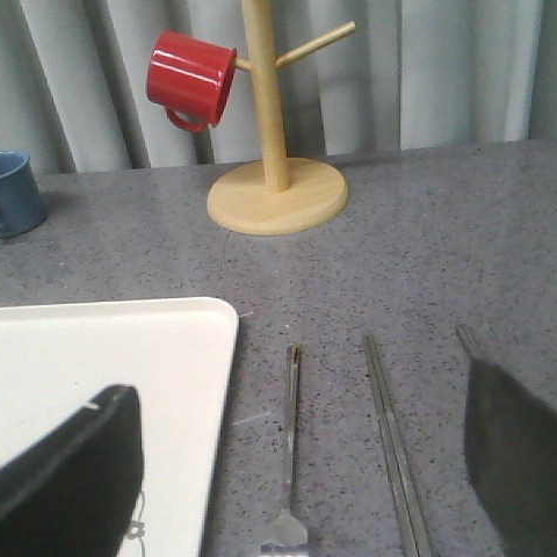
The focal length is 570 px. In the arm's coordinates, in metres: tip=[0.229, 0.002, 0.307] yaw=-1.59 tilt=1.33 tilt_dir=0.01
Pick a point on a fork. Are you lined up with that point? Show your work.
Fork: at (288, 533)
Where the gripper would land if it went straight down: below the image
Gap right in the image ≈ -0.035 m
Gap up in the image ≈ 0.094 m
Image right, in the arm's axes = (cos(yaw), sin(yaw)) = (cos(-1.59), sin(-1.59)) = (-0.019, -1.000)
Image up, in the arm's axes = (-sin(yaw), cos(yaw)) = (1.000, -0.019)
Move = gap right * image right + gap up * image up = -0.035 * (-0.019, -1.000) + 0.094 * (1.000, -0.019) = (0.095, 0.033) m
New position = tip + move = (0.229, 0.002) + (0.095, 0.033) = (0.324, 0.035) m
Distance to move = sqrt(0.095^2 + 0.033^2) = 0.101 m
Lined up (within 0.02 m)? 0.101 >= 0.02, so no
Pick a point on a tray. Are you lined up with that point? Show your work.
Tray: at (14, 370)
Where the gripper would land if it went straight down: below the image
Gap right in the image ≈ -0.237 m
Gap up in the image ≈ 0.226 m
Image right, in the arm's axes = (cos(yaw), sin(yaw)) = (cos(-1.59), sin(-1.59)) = (-0.019, -1.000)
Image up, in the arm's axes = (-sin(yaw), cos(yaw)) = (1.000, -0.019)
Move = gap right * image right + gap up * image up = -0.237 * (-0.019, -1.000) + 0.226 * (1.000, -0.019) = (0.231, 0.233) m
New position = tip + move = (0.229, 0.002) + (0.231, 0.233) = (0.460, 0.235) m
Distance to move = sqrt(0.231^2 + 0.233^2) = 0.328 m
Lined up (within 0.02 m)? 0.328 >= 0.02, so no
